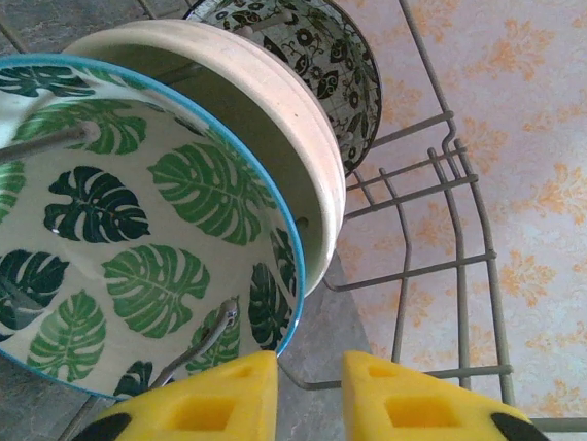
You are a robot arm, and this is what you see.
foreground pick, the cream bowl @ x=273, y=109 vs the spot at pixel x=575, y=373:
The cream bowl @ x=273, y=109.
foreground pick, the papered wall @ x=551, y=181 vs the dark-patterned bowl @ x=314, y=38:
The dark-patterned bowl.
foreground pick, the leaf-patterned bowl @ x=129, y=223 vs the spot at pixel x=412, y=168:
The leaf-patterned bowl @ x=129, y=223.
